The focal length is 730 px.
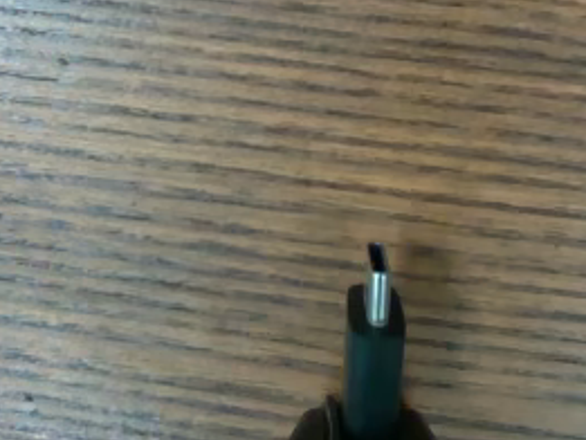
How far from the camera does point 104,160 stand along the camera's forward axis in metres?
0.094

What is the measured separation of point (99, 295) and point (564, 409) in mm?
63

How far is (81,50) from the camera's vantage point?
0.296 feet

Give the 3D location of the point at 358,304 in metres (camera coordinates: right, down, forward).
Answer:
(0.008, 0.010, 0.091)

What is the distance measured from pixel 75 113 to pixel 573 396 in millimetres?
73

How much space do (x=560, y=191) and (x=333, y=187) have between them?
0.028 meters

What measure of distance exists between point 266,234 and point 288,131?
1.4 centimetres

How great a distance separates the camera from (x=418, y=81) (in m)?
0.086

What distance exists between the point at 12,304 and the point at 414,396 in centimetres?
5.4

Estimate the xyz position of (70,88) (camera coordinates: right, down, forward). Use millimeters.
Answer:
(-27, -16, 92)

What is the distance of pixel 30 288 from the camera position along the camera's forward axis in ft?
0.327

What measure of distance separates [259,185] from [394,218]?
17 millimetres

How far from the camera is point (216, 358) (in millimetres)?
99

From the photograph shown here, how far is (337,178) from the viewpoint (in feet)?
0.295

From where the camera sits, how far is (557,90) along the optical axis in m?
0.083

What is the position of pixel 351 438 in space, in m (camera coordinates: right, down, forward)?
(0.007, 0.026, 0.088)

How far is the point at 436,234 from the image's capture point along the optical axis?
0.296 ft

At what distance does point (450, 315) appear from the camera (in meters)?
0.093
